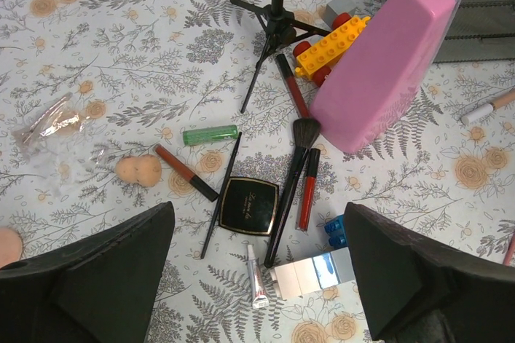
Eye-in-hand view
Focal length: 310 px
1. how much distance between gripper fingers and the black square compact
21.8 cm
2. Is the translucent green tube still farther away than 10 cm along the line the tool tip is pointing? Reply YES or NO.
YES
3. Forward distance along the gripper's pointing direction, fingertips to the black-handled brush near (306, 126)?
21.7 cm
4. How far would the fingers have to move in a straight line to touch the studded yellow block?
32.3 cm
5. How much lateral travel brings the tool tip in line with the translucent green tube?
left by 6.1 cm
